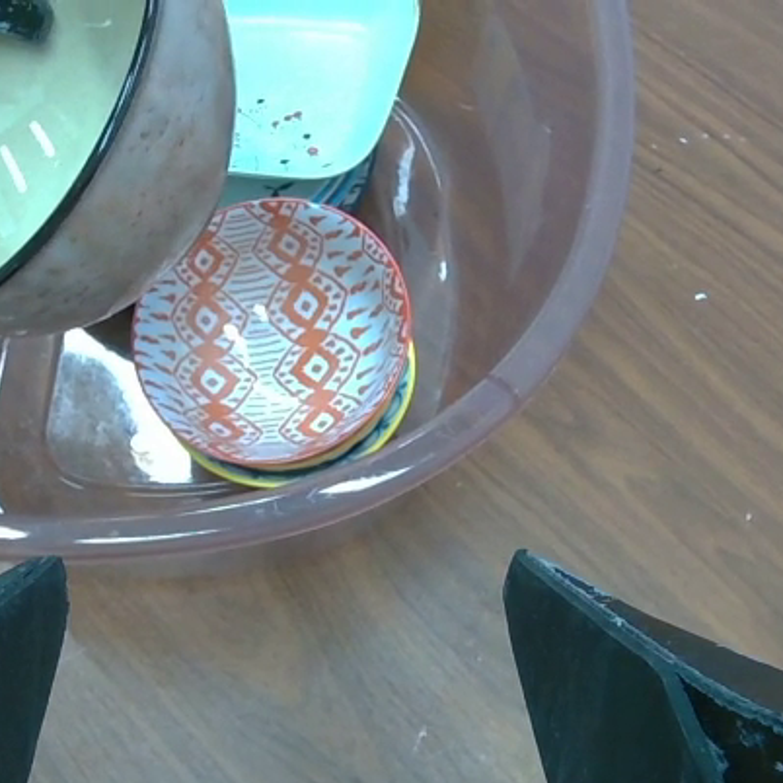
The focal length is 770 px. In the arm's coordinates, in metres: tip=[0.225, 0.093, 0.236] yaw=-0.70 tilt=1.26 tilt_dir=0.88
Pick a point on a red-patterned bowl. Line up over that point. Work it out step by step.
Red-patterned bowl: pixel (271, 335)
Going straight down, the gripper lands at: (311, 696)
Gap right in the image ≈ -0.015 m
Gap up in the image ≈ 0.161 m
Image right, in the arm's axes = (cos(yaw), sin(yaw)) = (cos(-0.70), sin(-0.70)) = (0.765, -0.644)
Image up, in the arm's axes = (-sin(yaw), cos(yaw)) = (0.644, 0.765)
Move = gap right × image right + gap up × image up = -0.015 × (0.765, -0.644) + 0.161 × (0.644, 0.765) = (0.092, 0.133) m
Target = tip + move = (0.225, 0.093) + (0.092, 0.133) = (0.317, 0.226) m
Length of the move = √(0.092² + 0.133²) = 0.162 m
Already lined up (within 0.02 m)? 0.162 ≥ 0.02, so no
